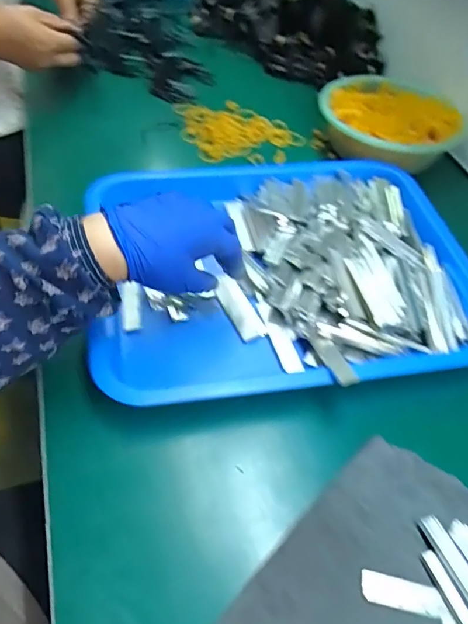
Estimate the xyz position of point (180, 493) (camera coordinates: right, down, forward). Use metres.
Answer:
(-0.040, 0.136, 0.329)

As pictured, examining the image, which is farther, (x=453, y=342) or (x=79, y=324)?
(x=453, y=342)

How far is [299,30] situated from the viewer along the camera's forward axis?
822mm

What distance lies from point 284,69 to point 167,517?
0.740 metres

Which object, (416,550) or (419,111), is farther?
(419,111)

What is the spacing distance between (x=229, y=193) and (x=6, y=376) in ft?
1.105

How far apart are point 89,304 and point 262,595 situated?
0.759 feet

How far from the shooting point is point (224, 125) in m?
0.667

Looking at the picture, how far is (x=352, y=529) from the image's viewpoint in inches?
12.80

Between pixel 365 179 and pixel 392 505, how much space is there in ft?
1.288

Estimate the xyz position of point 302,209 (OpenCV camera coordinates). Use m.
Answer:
(0.076, -0.111, 0.511)

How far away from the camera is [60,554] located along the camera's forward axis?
303 millimetres

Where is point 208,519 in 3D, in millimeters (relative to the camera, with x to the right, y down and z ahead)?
(-19, 151, 319)

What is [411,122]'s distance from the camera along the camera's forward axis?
1.985ft

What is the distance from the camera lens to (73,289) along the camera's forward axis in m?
0.313

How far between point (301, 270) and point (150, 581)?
1.001 feet

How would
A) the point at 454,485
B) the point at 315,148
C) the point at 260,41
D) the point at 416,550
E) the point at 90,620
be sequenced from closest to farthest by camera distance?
the point at 90,620
the point at 416,550
the point at 454,485
the point at 315,148
the point at 260,41

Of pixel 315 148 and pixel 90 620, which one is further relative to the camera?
pixel 315 148

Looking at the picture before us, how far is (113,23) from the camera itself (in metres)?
0.900

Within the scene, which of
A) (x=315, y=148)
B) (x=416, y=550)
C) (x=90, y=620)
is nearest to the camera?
(x=90, y=620)

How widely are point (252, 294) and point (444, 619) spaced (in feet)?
1.008

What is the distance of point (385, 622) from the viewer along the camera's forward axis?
28.9cm

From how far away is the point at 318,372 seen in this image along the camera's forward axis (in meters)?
0.379
